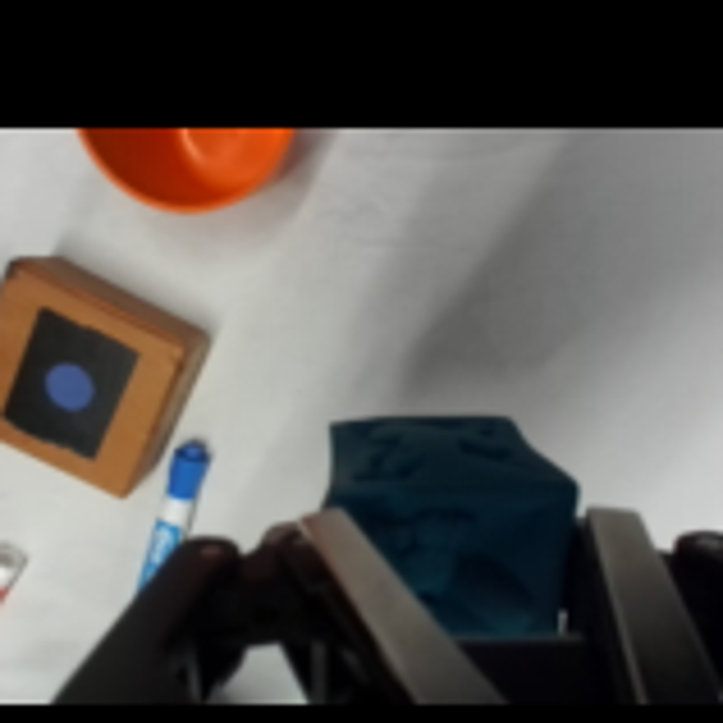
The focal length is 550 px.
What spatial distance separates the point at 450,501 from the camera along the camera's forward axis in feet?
0.40

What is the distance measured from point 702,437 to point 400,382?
0.513 ft

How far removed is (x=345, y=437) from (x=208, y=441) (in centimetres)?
16.0

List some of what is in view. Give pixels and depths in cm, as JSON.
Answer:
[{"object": "orange cup", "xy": [189, 157], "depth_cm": 26.4}, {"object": "blue cube", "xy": [455, 519], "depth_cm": 12.3}, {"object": "wooden block", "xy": [80, 372], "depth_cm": 24.7}, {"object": "blue-and-white marker", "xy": [171, 510], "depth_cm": 28.3}]

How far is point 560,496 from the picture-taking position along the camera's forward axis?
12.3 cm

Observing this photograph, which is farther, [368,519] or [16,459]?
[16,459]

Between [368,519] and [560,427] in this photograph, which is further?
[560,427]

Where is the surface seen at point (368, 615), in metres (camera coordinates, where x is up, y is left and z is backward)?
(-0.038, -0.001, -0.080)

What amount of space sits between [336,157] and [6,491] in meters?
0.25

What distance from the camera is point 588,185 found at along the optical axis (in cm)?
27.3

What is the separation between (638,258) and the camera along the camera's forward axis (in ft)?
0.92

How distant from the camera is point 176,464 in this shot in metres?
0.28

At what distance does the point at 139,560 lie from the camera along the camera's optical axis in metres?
0.30

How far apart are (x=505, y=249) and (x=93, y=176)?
7.89 inches

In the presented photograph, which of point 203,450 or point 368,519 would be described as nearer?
point 368,519

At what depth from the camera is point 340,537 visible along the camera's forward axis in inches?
4.00

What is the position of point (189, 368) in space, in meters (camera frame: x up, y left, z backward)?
(-0.003, 0.082, -0.261)

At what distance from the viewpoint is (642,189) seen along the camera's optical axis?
0.27 metres
